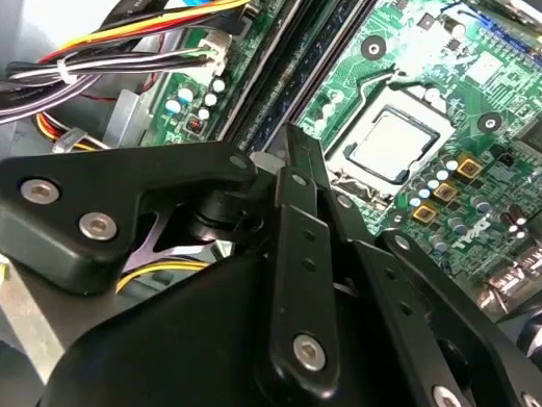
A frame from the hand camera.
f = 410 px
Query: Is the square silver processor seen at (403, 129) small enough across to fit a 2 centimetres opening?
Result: No.
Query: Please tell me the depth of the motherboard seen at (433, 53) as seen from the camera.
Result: The motherboard seen at (433, 53) sits about 19.7 centimetres away.
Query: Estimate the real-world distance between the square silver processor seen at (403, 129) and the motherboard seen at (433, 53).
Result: Around 4.0 centimetres, point to point.
